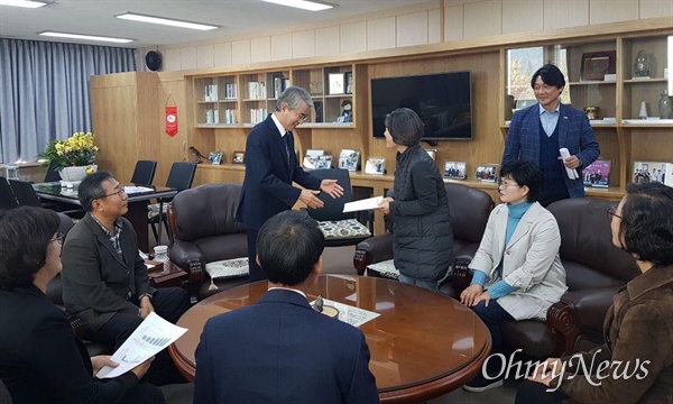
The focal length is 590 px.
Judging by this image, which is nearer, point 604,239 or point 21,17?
point 604,239

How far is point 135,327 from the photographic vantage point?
2.76 m

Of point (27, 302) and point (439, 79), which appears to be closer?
point (27, 302)

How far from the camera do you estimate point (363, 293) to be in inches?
109

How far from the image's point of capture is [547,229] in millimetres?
2941

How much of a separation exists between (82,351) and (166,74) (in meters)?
7.23

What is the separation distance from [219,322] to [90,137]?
5.47m

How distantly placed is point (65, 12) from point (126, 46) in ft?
9.88

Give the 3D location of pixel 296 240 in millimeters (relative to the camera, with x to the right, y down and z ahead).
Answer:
(-101, 98, 1493)

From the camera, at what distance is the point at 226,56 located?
8672 millimetres

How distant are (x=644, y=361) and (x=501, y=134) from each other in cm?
407

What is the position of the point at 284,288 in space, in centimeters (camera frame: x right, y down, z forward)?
(-12, 21, 141)

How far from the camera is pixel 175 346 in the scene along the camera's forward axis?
86.2 inches

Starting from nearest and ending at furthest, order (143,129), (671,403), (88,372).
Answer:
(671,403)
(88,372)
(143,129)

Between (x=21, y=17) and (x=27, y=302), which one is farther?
(x=21, y=17)

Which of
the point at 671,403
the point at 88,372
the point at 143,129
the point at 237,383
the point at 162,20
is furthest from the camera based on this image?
the point at 143,129

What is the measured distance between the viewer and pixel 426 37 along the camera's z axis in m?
6.43

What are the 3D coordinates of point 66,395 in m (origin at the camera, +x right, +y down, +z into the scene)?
(-0.80, 0.58, 1.76)

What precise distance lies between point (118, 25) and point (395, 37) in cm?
346

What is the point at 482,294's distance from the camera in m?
3.01

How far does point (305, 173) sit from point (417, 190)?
3.68 ft

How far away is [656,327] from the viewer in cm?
161

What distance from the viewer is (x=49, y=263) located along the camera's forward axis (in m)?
1.87
